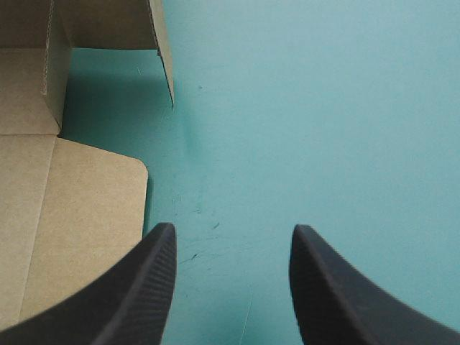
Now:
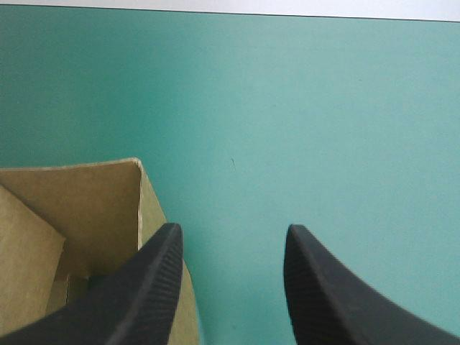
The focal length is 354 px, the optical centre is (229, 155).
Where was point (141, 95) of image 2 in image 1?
out of view
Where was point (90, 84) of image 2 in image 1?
out of view
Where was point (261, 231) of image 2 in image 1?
[223, 21]
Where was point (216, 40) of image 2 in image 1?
out of view
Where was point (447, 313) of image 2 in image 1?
[384, 64]
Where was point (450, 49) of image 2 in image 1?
out of view
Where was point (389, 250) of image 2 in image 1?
[333, 26]
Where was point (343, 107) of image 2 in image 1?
out of view
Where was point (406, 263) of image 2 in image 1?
[347, 33]
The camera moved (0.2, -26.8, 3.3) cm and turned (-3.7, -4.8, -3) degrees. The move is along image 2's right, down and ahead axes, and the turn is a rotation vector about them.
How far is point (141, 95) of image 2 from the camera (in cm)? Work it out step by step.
Same point in image 1: out of view, so can't triangulate
Estimated depth ≈ 45.8 cm
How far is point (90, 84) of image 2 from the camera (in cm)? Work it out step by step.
Same point in image 1: out of view, so can't triangulate
Estimated depth ≈ 47.1 cm
